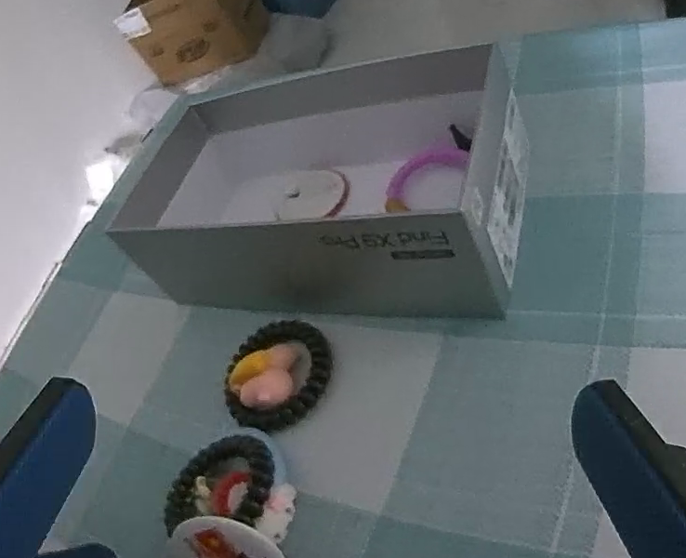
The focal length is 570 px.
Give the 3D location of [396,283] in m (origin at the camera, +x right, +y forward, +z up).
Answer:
(0.020, 0.215, -0.002)

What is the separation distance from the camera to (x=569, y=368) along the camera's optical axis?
0.190 m

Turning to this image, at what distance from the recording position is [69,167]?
3.629 feet

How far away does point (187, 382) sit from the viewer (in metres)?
0.266

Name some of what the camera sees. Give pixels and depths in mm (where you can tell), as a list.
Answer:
- purple ring (428, 167)
- white round badge (312, 192): 303 mm

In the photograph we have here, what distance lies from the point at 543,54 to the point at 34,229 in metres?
1.065

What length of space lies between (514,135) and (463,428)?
0.410ft

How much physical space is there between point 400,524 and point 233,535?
5.6 centimetres

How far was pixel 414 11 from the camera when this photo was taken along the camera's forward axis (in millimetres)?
1228

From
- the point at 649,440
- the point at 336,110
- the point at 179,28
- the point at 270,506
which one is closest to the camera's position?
the point at 649,440

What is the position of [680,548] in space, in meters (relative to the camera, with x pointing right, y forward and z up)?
(0.048, 0.066, -0.040)

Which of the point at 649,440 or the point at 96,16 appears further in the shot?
the point at 96,16

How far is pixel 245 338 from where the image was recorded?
269 mm

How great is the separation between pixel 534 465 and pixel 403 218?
0.093m

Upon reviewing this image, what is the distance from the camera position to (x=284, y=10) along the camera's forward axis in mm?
1293

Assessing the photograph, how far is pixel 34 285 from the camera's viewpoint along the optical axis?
3.509ft

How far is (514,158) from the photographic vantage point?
9.06 inches

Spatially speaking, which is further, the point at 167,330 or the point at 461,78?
the point at 167,330
